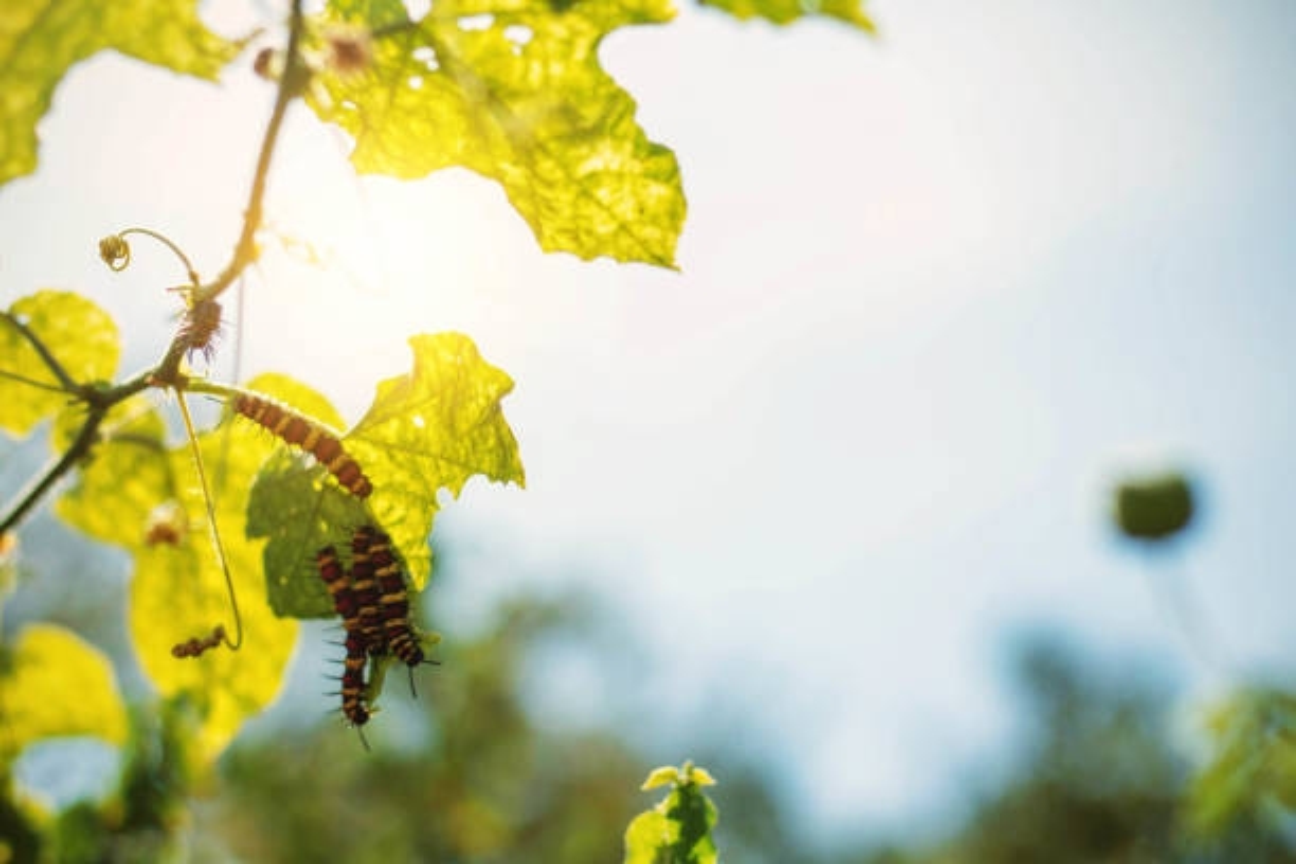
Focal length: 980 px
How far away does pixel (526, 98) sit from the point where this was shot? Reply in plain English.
165 mm or so.

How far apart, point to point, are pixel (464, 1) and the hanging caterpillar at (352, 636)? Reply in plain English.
They're about 114 mm apart.

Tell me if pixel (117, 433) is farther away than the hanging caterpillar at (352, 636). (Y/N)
Y

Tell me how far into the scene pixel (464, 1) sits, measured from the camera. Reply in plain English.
Approximately 159 mm.

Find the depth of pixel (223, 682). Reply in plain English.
246 mm or so.

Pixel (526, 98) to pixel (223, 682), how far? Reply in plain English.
About 168 mm.

